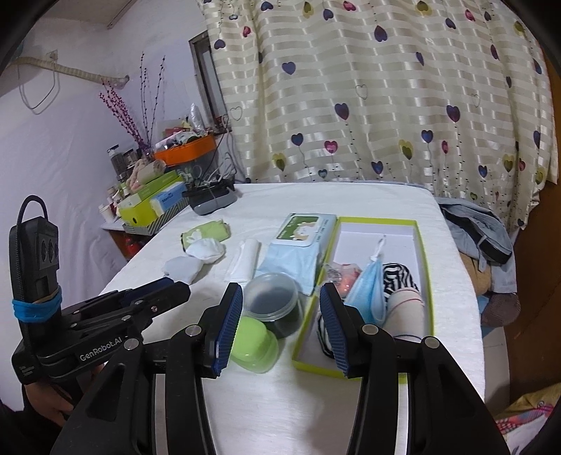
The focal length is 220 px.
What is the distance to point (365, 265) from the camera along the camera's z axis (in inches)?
12.81

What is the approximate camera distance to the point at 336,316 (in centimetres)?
8.8

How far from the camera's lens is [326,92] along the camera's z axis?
24.52 inches

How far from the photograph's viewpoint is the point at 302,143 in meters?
0.72

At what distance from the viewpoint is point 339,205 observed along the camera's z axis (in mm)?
496

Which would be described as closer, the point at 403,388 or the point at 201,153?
the point at 403,388

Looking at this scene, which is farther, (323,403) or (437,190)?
(437,190)

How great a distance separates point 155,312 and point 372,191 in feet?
1.76

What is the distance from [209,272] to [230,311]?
32.8cm

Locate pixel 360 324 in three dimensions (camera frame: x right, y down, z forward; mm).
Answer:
(34, 38, 80)

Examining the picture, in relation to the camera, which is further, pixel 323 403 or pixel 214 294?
pixel 214 294

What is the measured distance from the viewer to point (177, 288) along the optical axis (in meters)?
0.16

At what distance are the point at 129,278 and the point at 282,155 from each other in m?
0.65

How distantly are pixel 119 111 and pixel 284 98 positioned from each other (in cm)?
95.5

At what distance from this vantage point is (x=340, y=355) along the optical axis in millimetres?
72

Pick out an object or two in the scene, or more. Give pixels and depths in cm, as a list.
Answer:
- beige roll (407, 312): 18.2 cm
- green-rimmed box (420, 252): 29.0 cm
- blue face mask (366, 291): 22.0 cm
- black-and-white striped cloth (401, 277): 25.0 cm

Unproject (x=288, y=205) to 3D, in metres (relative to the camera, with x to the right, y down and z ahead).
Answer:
(0.025, -0.073, 0.548)

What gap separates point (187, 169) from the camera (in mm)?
891
